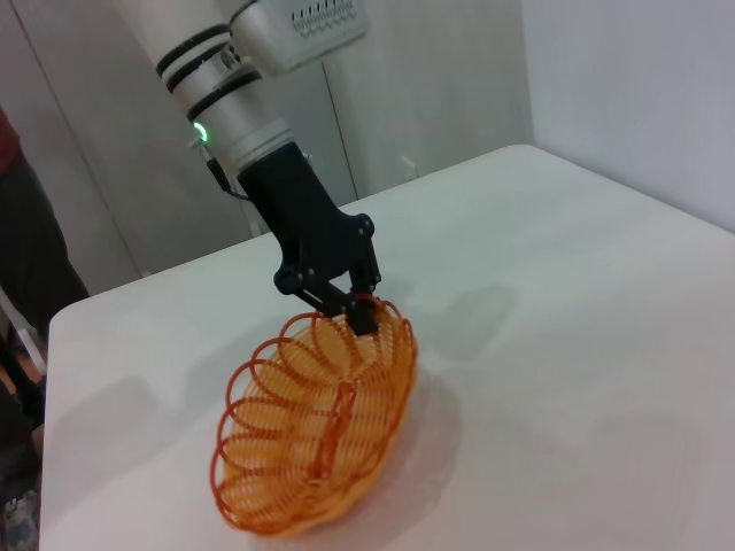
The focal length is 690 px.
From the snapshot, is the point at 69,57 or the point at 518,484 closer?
the point at 518,484

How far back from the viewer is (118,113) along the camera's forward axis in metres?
1.761

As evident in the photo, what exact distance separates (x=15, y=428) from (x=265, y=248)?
3.738 ft

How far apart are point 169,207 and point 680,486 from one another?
1.719 m

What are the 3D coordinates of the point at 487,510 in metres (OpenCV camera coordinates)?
(0.067, 0.138, 0.416)

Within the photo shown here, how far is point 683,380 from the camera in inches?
18.80

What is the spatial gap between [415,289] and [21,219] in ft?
3.044

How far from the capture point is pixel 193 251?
6.612ft

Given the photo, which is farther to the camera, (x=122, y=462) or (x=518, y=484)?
(x=122, y=462)

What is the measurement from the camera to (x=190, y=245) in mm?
2001

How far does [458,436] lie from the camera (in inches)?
18.50

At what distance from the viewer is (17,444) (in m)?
1.601

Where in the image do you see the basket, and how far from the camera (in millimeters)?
(316, 426), 469 millimeters

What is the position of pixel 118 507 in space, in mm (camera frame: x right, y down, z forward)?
(-172, 155, 472)

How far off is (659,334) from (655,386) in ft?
0.194

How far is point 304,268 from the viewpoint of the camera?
452 millimetres

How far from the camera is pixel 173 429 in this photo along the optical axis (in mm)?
530

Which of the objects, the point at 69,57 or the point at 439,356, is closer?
the point at 439,356
